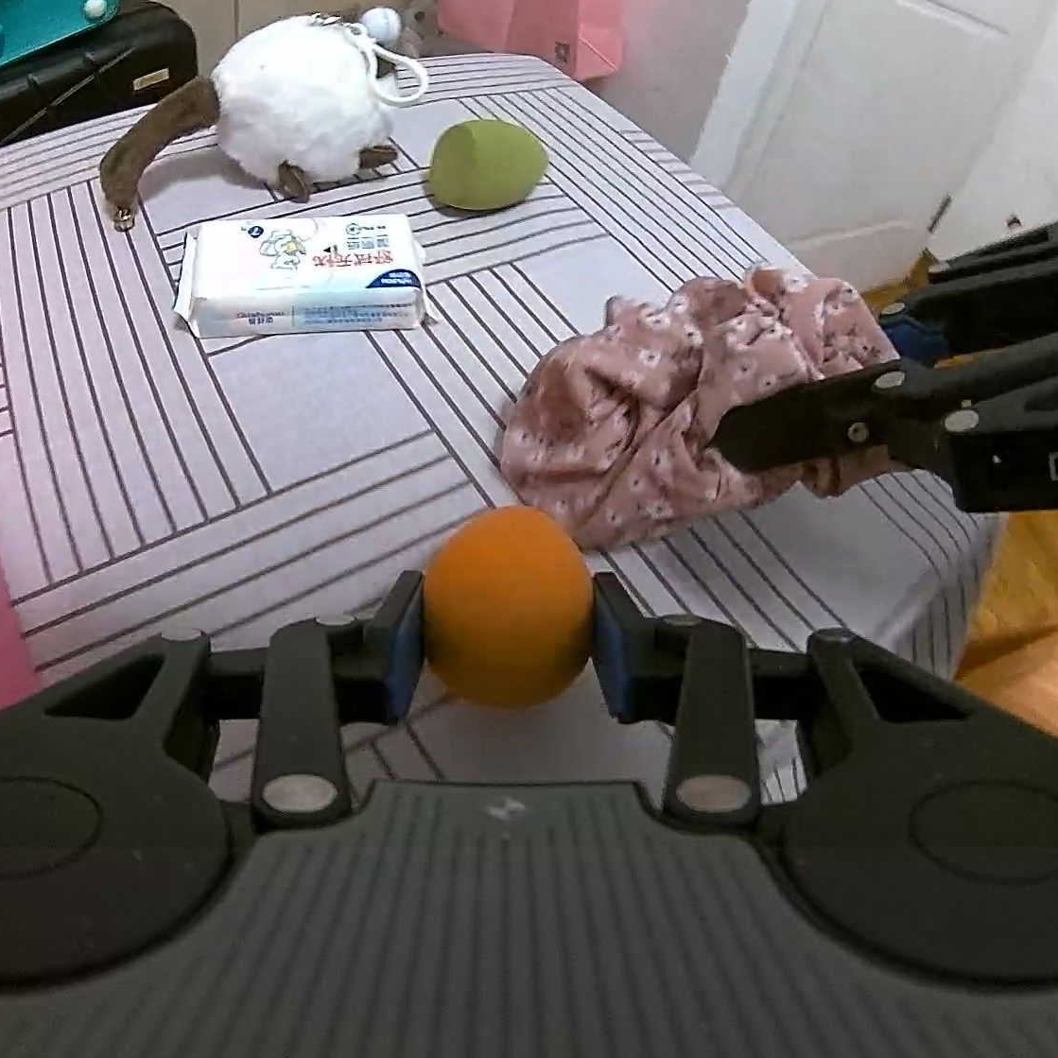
Ranking the objects by how close they appear to the image's bottom edge, closest first, does the orange sponge ball rank above the green egg-shaped sponge?
yes
If you swept your eyes up from the bottom edge of the picture, which of the orange sponge ball or the green egg-shaped sponge would you come to first?
the orange sponge ball
Is it false that the orange sponge ball is closer to the camera than the green egg-shaped sponge?
no
